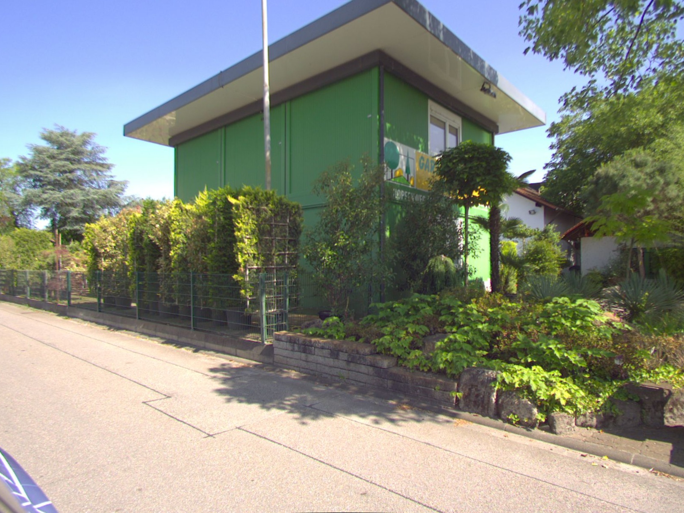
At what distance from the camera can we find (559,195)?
86.2 ft

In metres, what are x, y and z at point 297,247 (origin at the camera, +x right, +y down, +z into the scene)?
(-0.82, -0.16, 7.89)

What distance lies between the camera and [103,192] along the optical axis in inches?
1961

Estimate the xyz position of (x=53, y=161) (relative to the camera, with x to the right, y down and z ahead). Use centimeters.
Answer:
(-3346, -1073, 4979)

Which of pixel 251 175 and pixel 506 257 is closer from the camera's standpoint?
pixel 506 257

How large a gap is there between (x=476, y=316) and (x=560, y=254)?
829 cm

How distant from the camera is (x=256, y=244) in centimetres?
714

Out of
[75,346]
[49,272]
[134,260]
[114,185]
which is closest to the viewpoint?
[75,346]

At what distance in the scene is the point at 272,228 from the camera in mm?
7425

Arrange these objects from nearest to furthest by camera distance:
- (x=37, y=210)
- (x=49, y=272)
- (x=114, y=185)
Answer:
(x=49, y=272), (x=37, y=210), (x=114, y=185)

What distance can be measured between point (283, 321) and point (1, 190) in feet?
199

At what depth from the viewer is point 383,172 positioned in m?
7.31

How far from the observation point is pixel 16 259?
17827 millimetres

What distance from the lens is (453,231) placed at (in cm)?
833

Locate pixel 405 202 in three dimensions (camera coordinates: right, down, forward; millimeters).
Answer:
(1371, -1143, 9223)

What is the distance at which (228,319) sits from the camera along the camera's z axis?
764 cm

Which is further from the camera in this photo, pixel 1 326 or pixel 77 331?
pixel 1 326

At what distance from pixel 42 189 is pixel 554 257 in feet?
194

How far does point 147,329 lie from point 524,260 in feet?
28.9

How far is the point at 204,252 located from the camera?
9038 mm

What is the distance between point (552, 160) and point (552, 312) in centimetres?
3009

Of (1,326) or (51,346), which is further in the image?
(1,326)

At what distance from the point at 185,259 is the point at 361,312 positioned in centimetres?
387
